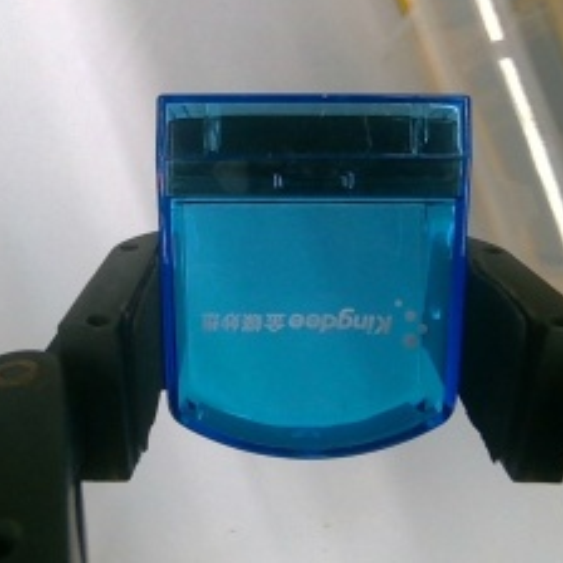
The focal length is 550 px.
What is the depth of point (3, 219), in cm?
29.4
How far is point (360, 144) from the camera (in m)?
0.084
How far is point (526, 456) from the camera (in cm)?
7.9
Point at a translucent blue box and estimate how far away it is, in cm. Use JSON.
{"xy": [315, 182], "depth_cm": 8.5}
